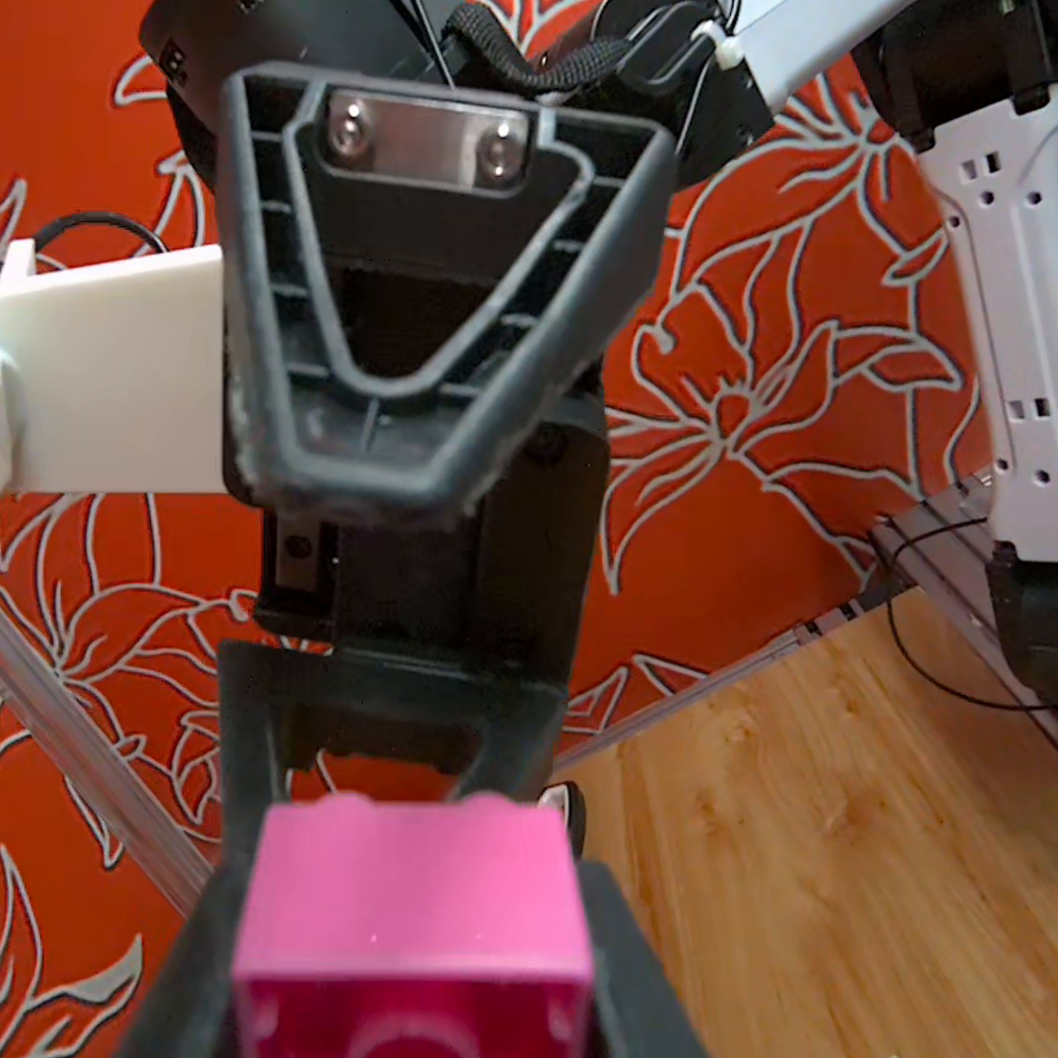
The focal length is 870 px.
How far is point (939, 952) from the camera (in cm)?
43.7
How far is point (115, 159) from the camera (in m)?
0.712
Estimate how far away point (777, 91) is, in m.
0.311
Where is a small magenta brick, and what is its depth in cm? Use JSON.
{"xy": [411, 944], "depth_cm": 7.5}
